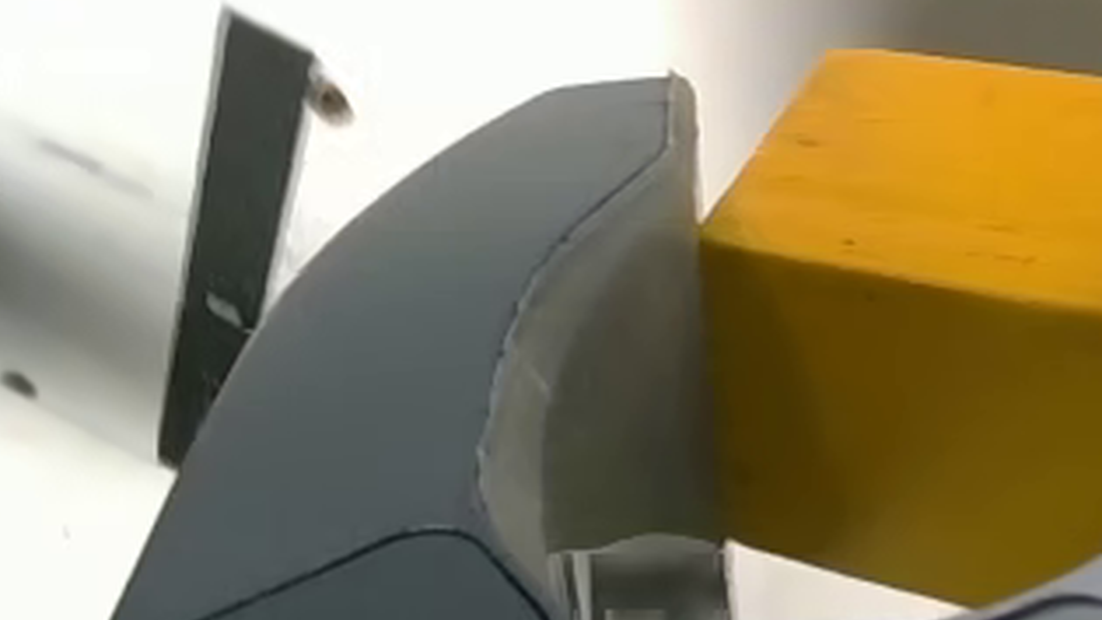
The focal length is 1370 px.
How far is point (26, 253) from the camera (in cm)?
31.7
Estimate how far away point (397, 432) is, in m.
0.08
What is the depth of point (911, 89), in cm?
14.2
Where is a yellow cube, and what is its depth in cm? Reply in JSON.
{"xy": [939, 327], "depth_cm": 11.4}
